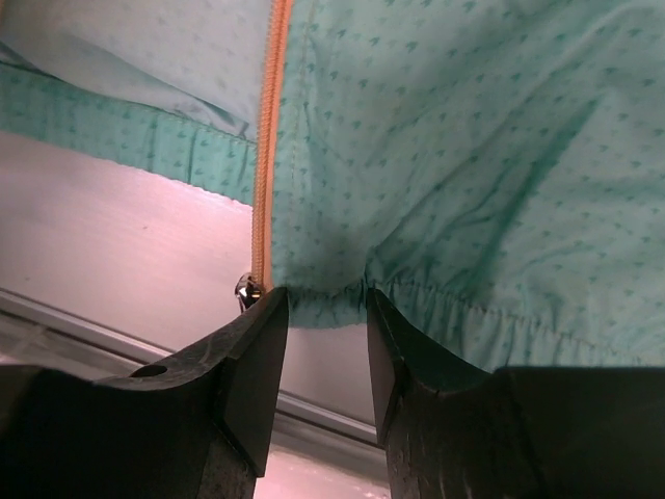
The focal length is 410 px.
(1) Say right or left: where are the gripper jaws relative to the teal cloth located at column 470, row 168 in the photo? Format: JSON
Solution: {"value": "left"}
(2) Straight-line distance from the fingertips of the gripper to the orange zipper located at column 273, row 73: greater than 6.8 inches? Format: JSON
Solution: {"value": false}
(3) To reach the orange zipper located at column 273, row 73, which vertical direction in the picture must the teal cloth located at column 470, row 168 travel? Format: JSON
Solution: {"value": "up"}
